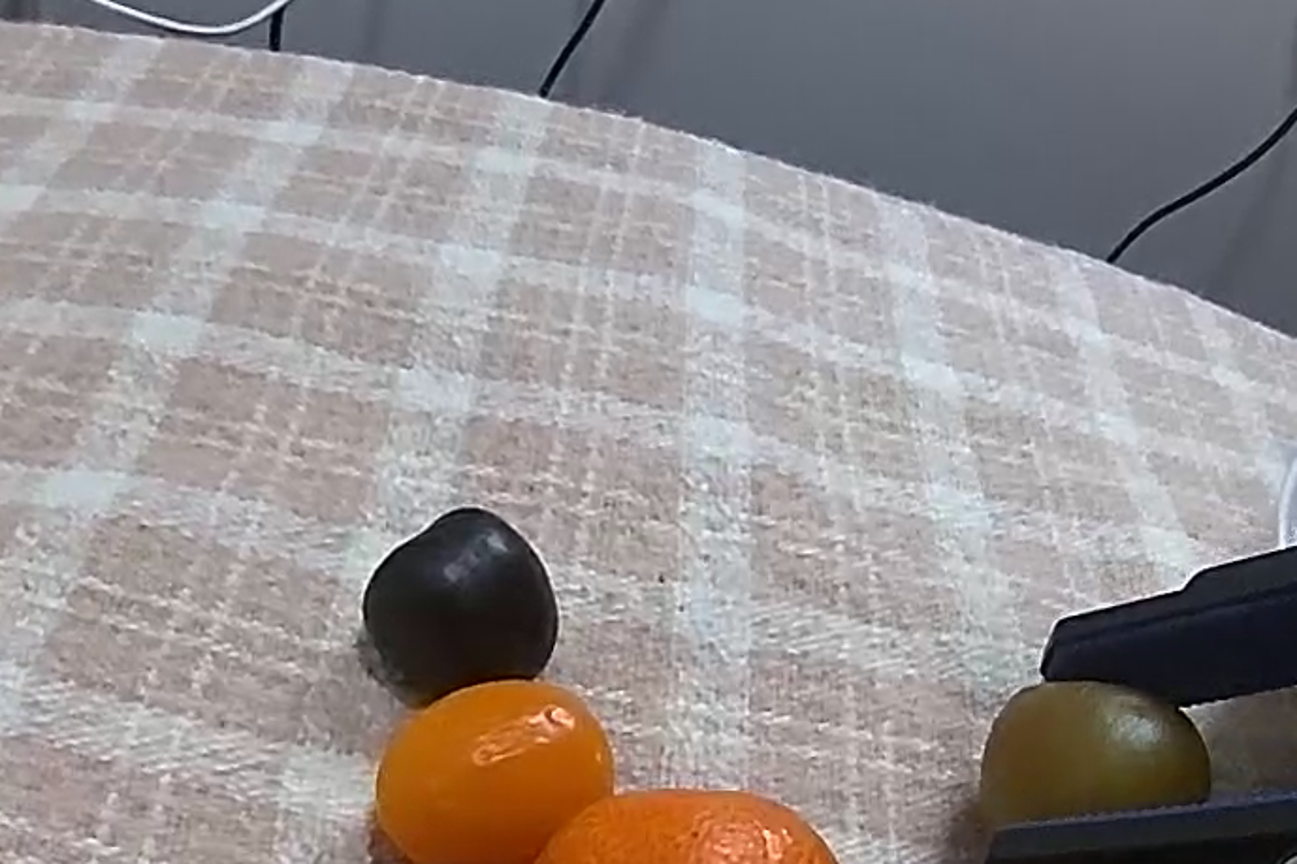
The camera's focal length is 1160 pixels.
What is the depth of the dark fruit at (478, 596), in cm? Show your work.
Actual size ~ 2.5 cm
Edges: (362, 626), (548, 579)
Size in the image = sqrt((548 - 362)**2 + (626 - 579)**2) = 192 px
Distance from the camera = focal length * actual size / size in the image = 1160 * 2.5 / 192 = 15.1 cm
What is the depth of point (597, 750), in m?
0.137
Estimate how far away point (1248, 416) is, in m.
0.275
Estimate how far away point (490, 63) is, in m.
0.415
